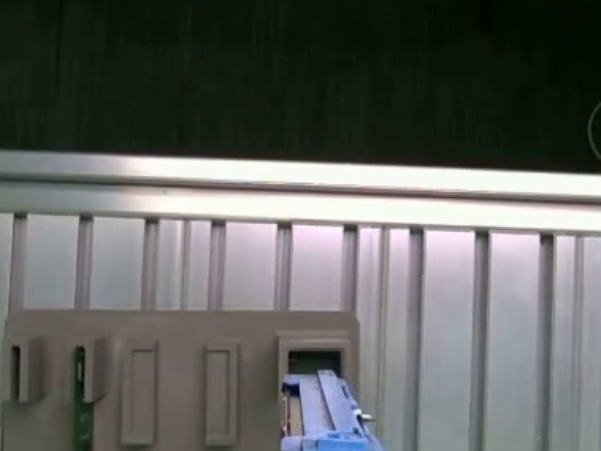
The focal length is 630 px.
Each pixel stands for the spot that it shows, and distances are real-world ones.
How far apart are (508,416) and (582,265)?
0.102 m

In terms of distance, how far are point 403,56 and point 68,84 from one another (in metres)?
0.643

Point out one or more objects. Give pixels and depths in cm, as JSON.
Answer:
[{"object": "tray", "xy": [167, 346], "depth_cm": 35.8}]

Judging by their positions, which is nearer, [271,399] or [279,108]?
[271,399]

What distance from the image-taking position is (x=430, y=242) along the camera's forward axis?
0.378 m

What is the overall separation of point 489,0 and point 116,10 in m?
0.716

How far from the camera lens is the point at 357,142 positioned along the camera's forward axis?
1208mm

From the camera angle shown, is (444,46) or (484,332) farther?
(444,46)

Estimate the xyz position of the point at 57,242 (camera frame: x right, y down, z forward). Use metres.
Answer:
(-0.145, 0.010, 0.372)

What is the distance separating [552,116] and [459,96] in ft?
0.610

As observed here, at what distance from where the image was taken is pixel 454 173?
38.0 centimetres

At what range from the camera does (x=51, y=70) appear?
1.206m

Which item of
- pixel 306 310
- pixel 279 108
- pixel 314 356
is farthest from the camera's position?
pixel 279 108

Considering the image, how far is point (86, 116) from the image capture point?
3.941ft

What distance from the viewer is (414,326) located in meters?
0.375

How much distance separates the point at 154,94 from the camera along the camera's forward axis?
1.207 meters

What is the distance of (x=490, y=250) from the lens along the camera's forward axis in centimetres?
37.8

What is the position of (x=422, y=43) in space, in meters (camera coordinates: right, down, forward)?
(0.234, -0.348, 1.224)
